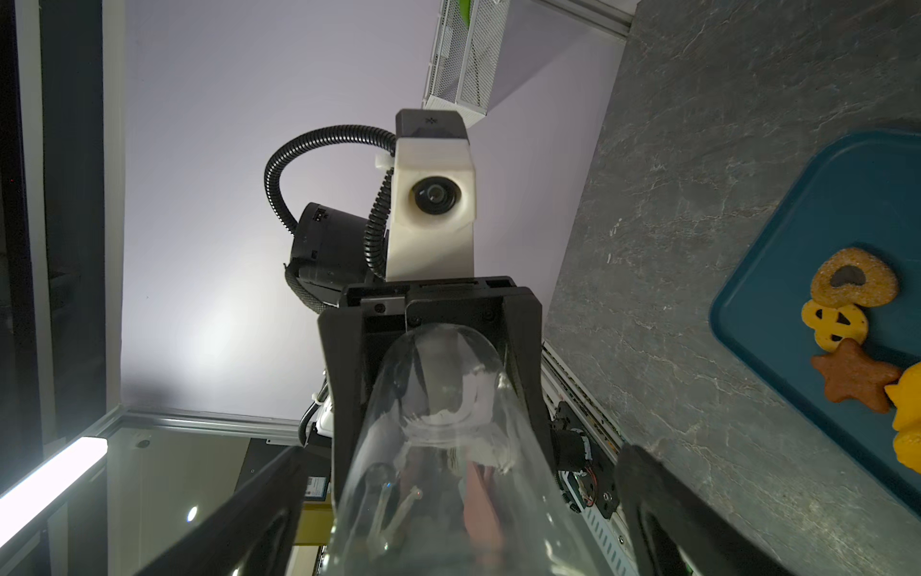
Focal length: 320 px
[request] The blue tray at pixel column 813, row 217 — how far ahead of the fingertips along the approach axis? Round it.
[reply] Around 25 centimeters forward.
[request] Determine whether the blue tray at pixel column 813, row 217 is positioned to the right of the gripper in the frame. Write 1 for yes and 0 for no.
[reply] 1
